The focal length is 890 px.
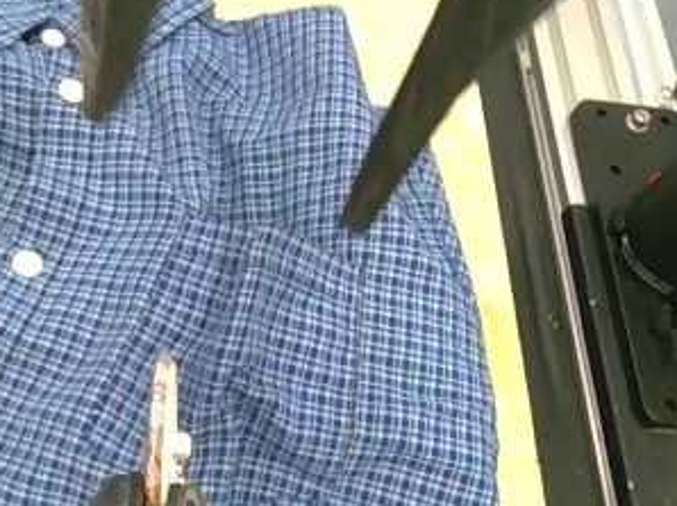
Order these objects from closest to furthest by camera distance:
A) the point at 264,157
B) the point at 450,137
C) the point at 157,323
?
the point at 157,323
the point at 264,157
the point at 450,137

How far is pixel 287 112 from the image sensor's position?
17.92 inches

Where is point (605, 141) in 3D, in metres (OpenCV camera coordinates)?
(0.149, -0.061, 0.540)

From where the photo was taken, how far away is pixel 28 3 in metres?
0.461

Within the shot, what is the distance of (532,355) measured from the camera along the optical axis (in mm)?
466

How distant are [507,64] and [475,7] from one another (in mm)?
452

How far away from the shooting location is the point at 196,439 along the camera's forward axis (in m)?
0.347

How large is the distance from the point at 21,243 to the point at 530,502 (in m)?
0.263

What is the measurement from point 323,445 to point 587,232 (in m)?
0.218

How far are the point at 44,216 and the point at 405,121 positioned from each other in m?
0.276

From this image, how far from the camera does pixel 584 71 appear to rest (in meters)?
0.580

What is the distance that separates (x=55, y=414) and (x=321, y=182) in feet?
0.535

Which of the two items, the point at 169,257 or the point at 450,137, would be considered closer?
the point at 169,257

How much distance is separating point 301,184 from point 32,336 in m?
0.145

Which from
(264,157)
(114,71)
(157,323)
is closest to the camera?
(114,71)

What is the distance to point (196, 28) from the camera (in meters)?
0.483

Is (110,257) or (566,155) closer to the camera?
(110,257)

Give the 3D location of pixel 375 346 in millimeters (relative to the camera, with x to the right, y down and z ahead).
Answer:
(15, 40, 385)

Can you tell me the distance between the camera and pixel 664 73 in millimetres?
594

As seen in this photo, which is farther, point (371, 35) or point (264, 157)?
point (371, 35)

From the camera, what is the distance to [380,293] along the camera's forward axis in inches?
15.63

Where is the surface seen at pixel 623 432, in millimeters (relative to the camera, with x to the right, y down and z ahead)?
(138, 89, 450)

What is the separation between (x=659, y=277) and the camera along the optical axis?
0.482 metres
